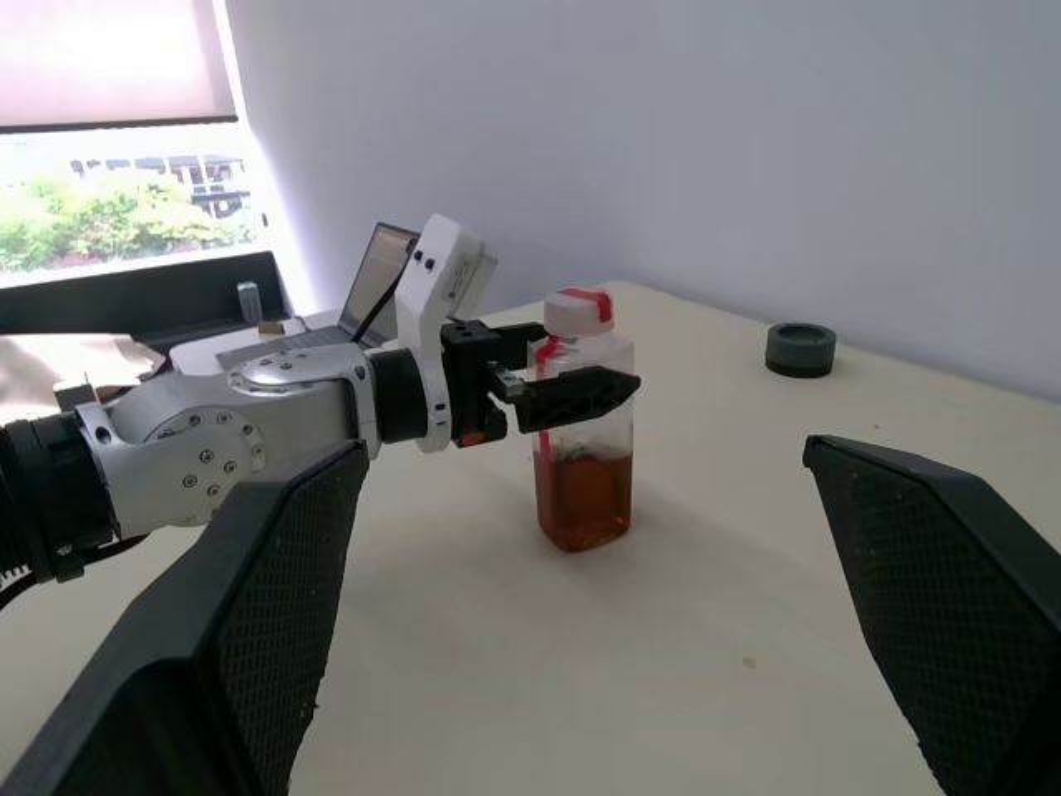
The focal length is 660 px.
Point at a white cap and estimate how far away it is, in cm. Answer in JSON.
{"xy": [576, 310], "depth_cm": 32.8}
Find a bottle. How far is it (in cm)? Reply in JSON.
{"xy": [584, 460], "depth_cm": 37.1}
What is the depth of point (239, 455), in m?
0.265
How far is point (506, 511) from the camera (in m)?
0.455
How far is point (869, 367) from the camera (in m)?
0.643
